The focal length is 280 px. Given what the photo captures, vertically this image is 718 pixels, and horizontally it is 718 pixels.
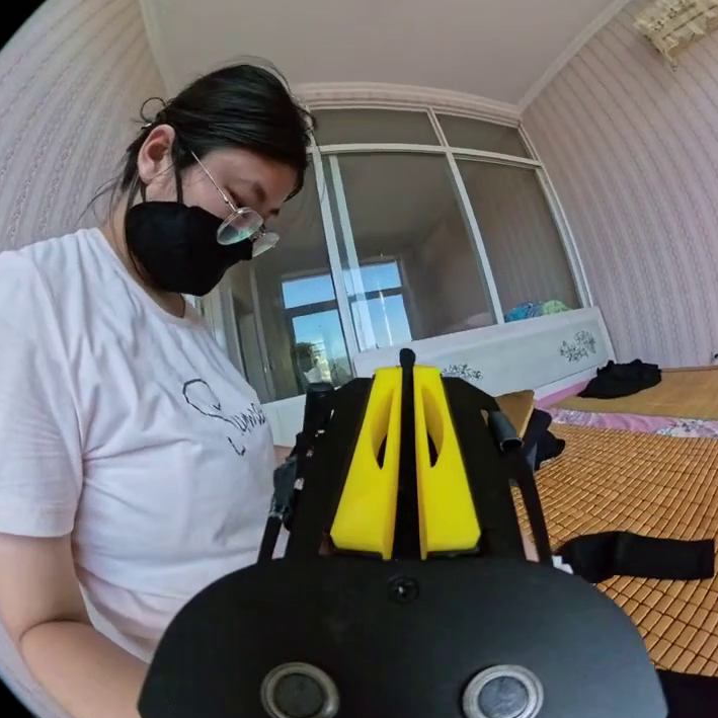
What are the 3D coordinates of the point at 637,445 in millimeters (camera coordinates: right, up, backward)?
(978, -309, -663)

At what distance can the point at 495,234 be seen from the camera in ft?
6.344

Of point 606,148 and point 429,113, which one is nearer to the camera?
point 606,148

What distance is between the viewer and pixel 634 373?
1.259m

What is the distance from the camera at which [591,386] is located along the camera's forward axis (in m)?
1.413

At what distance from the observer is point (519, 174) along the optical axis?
196.4 cm

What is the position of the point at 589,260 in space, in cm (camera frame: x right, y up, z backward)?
(188.1, 85.0, -177.4)

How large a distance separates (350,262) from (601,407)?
171.8 centimetres

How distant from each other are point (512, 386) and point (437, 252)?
40.50 inches

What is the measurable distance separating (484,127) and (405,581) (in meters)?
3.072

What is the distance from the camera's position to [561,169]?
1.736m

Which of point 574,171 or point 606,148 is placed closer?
point 606,148

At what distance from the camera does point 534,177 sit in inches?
77.71

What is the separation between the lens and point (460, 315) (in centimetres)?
180.0

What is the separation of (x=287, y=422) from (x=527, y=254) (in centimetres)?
219.6

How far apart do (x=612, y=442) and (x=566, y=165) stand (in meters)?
2.330

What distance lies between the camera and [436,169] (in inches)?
72.83

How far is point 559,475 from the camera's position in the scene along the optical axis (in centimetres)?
73.1

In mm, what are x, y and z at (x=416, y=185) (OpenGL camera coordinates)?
(380, 1266, -1833)

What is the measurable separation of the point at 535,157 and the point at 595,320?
162.7cm
